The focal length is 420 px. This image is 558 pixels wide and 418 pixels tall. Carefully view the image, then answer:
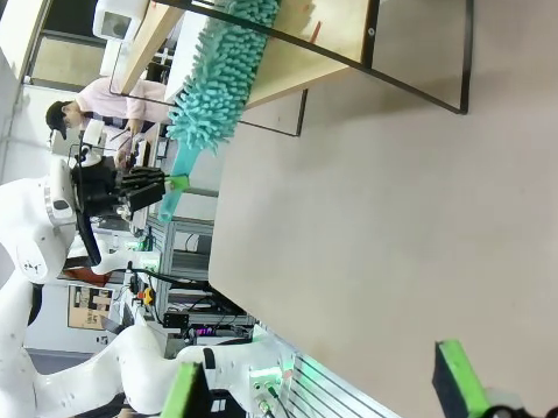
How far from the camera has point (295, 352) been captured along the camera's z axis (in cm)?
95.4

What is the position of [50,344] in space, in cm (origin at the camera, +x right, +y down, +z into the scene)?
(-299.2, 169.5, 470.1)

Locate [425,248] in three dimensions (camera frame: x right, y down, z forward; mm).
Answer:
(176, 47, 481)

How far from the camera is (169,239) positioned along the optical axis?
7.314 feet

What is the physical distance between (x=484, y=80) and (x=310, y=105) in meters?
0.39

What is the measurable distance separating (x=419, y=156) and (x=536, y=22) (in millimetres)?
224

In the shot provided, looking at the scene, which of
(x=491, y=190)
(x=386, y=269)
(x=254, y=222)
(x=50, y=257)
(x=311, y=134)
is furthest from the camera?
(x=254, y=222)

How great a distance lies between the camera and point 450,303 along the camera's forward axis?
0.43 metres

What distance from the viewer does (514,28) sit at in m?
0.39

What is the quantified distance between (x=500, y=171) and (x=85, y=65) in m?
5.23

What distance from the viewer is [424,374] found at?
0.45 metres

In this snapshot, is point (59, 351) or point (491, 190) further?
point (59, 351)

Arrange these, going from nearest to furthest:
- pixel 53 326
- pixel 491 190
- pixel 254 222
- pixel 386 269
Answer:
pixel 491 190 → pixel 386 269 → pixel 254 222 → pixel 53 326

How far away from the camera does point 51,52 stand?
4.37m

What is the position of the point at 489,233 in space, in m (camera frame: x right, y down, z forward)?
(0.221, 0.024, 0.402)

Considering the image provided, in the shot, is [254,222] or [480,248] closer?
[480,248]

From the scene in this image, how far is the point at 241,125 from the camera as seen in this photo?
108.7 centimetres

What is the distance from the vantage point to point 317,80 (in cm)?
45.0

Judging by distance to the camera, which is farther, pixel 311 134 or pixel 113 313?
pixel 113 313

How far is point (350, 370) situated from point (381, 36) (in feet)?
1.68

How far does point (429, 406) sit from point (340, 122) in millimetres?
456

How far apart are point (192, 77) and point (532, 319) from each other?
0.54m

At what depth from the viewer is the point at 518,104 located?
38.4 cm
